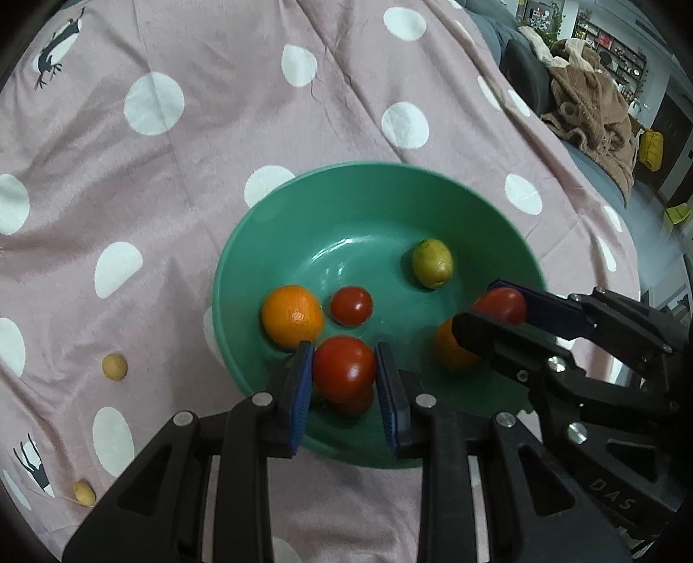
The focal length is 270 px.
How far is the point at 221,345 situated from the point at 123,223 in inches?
8.90

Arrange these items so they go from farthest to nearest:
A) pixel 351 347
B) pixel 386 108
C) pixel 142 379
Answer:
pixel 386 108, pixel 142 379, pixel 351 347

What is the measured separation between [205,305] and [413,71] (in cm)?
39.1

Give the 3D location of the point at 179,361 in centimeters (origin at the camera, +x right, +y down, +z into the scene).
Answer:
(-13.6, 6.4, 17.9)

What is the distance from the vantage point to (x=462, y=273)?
0.714ft

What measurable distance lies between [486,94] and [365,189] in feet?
1.034

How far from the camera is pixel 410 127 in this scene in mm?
303

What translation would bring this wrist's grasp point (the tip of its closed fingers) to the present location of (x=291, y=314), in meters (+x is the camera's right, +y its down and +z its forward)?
(-0.035, -0.014, 0.039)

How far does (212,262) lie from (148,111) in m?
0.179

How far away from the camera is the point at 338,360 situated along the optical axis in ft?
0.348

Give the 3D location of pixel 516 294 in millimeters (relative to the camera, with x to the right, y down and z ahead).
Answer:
(78, 5, 104)

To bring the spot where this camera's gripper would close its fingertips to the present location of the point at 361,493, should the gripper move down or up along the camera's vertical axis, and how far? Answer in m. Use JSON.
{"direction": "down", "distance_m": 0.086}

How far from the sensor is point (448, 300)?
0.218m

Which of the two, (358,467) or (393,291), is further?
(393,291)

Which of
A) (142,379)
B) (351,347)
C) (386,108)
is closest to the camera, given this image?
(351,347)

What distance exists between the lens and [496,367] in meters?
0.084

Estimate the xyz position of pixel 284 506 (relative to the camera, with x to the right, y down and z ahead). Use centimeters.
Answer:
(-4.0, 14.5, 12.3)

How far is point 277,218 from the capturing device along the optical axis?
0.605ft

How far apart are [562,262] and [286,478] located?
37.4cm

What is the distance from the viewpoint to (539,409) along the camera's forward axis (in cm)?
6.2

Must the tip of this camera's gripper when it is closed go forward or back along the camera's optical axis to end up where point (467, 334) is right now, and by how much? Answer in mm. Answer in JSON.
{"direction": "back", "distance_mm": 31}

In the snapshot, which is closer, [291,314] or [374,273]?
[291,314]

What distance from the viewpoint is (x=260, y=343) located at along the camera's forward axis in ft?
0.549

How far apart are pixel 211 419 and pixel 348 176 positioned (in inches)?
7.45

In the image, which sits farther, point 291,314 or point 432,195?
point 432,195

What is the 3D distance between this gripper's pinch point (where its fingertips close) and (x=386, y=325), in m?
0.084

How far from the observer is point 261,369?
5.88 inches
